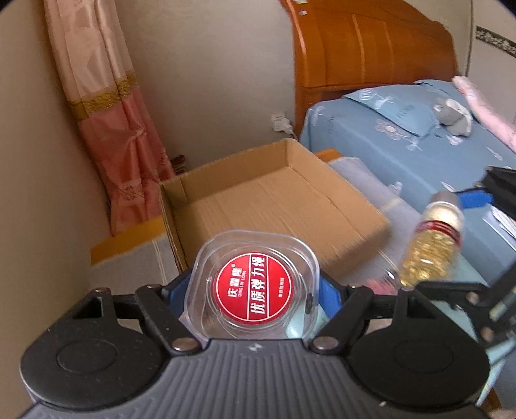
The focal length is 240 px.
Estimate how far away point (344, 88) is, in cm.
98.8
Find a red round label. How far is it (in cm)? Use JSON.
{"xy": [253, 285], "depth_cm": 12.2}
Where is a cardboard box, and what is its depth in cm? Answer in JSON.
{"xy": [273, 188], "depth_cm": 42.3}
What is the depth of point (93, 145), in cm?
59.8
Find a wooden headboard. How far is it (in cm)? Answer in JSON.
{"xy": [350, 45], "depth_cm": 87.1}
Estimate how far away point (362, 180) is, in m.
0.442
